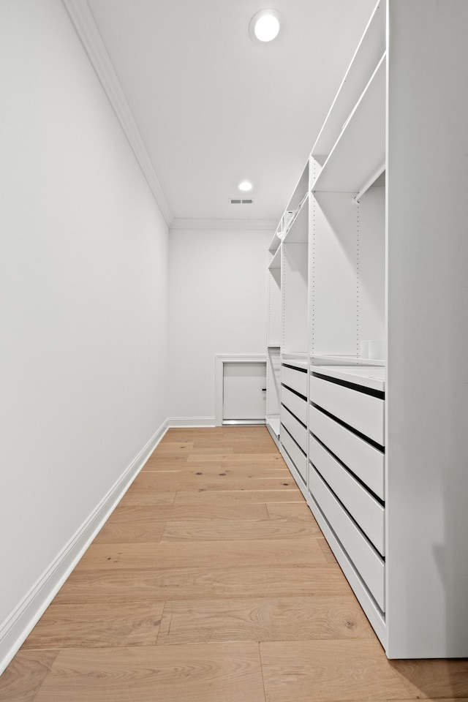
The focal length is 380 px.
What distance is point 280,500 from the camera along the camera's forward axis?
229 centimetres

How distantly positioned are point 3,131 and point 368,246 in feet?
5.81

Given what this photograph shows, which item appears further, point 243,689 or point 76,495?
point 76,495

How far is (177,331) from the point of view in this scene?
178 inches

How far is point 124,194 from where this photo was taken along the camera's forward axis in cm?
247

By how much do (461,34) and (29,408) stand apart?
1.73 metres

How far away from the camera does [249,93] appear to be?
2277mm

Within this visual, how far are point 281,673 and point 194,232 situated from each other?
422 cm

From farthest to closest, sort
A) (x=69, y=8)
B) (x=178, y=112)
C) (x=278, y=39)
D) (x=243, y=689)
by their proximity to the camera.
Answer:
1. (x=178, y=112)
2. (x=278, y=39)
3. (x=69, y=8)
4. (x=243, y=689)

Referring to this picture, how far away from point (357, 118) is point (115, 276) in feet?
4.89

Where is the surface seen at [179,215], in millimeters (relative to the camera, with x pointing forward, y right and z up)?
(4402, -628, 1563)

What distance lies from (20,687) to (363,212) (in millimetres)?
2417

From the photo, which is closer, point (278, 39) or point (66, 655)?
point (66, 655)

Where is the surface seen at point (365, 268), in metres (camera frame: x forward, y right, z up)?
(2.16, 0.75, 0.47)

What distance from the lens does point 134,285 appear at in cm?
275

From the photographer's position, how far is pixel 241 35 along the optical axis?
1.85 m

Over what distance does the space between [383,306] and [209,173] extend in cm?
205

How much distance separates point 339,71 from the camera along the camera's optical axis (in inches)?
82.7

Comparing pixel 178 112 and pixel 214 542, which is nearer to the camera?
pixel 214 542

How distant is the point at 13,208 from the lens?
1.16m

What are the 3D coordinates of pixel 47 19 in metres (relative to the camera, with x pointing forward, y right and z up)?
(1.39, -0.68, 1.21)

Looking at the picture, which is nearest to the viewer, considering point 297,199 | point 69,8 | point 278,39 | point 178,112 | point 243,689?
point 243,689

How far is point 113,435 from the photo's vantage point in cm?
223
